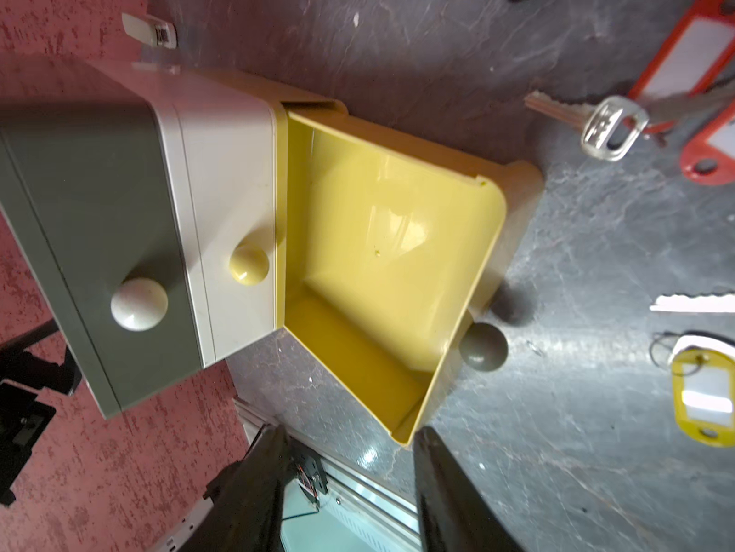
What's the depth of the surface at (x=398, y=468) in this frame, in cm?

Estimated at 36.5 centimetres.

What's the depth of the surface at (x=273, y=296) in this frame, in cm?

Estimated at 27.7 centimetres.

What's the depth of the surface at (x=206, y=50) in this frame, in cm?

Estimated at 37.4 centimetres.

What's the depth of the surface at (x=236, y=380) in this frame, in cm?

Estimated at 73.5 centimetres.

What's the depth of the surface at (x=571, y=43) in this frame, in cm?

Estimated at 15.3 centimetres.

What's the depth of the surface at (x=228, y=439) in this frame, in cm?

Estimated at 80.5 centimetres.

